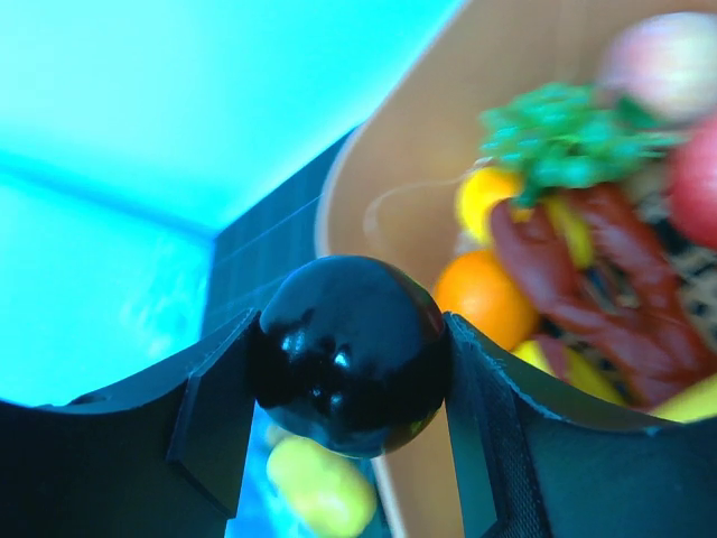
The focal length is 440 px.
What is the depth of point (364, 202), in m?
0.346
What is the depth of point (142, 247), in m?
0.892
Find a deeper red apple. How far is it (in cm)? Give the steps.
Position in the image: (692, 161)
Edges: (692, 130), (692, 240)
Span in pixels = 240 − 130 = 110 px
Physical span ≈ 5.9 cm
Depth = focal length × physical span / span in pixels = 440 × 5.9 / 110 = 23.6 cm
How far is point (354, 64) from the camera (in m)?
0.577
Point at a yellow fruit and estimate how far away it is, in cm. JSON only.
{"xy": [489, 185], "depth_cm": 32.4}
